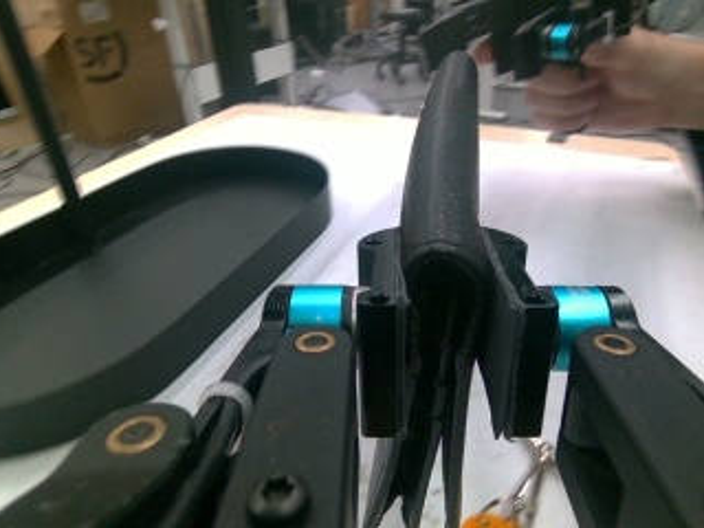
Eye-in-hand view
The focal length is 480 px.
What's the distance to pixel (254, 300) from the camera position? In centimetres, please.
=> About 28.6 cm.
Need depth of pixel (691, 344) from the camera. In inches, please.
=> It's roughly 9.3 in from the lens.
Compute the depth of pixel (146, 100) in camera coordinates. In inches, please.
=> 93.1 in.
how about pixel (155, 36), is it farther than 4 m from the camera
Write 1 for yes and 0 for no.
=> 0
